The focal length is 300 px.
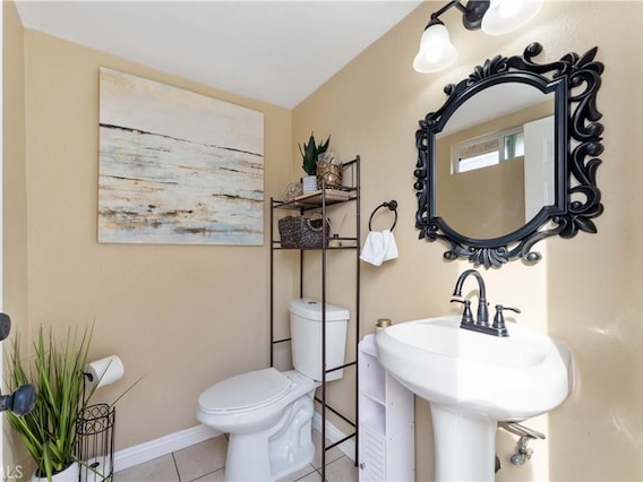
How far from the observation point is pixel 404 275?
142cm

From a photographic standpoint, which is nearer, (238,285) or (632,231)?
(632,231)

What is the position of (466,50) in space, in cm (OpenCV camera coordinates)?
(56, -74, 119)

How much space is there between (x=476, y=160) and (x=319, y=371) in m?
1.30

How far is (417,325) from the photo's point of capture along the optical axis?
3.72 ft

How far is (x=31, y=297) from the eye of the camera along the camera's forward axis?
4.65ft

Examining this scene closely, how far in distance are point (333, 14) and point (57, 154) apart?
1.50 metres

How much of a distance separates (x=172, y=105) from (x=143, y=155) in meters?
0.36

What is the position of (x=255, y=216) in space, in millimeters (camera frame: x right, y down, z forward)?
(-450, -164, 2051)

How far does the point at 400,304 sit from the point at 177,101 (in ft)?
5.60

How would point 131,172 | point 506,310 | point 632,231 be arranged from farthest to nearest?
point 131,172 → point 506,310 → point 632,231

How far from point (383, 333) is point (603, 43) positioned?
1.04m

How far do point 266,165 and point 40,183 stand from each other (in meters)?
1.22

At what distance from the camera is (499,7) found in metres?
0.91

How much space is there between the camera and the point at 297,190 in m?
1.84

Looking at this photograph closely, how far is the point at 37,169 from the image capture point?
1439 millimetres

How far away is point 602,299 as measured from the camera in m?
0.86

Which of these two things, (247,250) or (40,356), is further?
(247,250)

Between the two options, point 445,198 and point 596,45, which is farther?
point 445,198

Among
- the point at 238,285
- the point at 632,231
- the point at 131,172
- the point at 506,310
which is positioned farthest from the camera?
the point at 238,285

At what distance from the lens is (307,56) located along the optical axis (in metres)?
1.70

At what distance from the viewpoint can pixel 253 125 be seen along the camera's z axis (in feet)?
6.75

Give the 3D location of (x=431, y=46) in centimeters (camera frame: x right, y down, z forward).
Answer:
(39, -69, 109)
